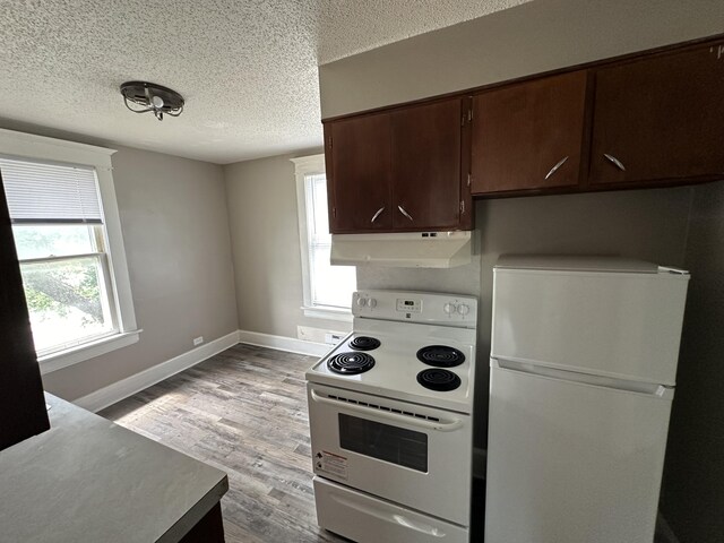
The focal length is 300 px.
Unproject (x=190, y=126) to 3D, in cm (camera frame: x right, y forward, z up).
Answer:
(-142, 245, 120)

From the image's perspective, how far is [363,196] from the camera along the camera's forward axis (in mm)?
1692

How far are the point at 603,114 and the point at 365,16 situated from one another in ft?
3.57

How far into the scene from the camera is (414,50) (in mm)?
1499

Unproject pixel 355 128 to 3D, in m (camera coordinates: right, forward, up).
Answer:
(-0.03, 1.66, 0.80)

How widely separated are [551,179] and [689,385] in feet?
3.88

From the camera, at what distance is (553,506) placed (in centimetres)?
126

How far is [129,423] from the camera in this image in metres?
2.53

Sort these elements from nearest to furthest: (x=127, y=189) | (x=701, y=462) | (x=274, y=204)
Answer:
(x=701, y=462), (x=127, y=189), (x=274, y=204)

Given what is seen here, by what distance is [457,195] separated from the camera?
58.6 inches

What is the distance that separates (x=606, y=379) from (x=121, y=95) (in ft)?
9.91

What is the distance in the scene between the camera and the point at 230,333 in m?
4.14

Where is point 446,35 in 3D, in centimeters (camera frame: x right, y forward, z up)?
(41, 143, 114)

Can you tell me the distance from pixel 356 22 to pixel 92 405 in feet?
12.0

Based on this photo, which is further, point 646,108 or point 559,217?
point 559,217

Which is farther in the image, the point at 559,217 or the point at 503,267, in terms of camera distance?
the point at 559,217

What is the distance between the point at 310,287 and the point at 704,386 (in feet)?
10.5

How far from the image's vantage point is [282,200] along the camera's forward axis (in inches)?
143

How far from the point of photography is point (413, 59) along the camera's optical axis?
151cm

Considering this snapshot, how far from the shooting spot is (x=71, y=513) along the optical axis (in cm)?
68

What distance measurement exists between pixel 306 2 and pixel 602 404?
1977mm

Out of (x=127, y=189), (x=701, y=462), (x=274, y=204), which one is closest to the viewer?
(x=701, y=462)

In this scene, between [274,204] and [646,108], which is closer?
[646,108]
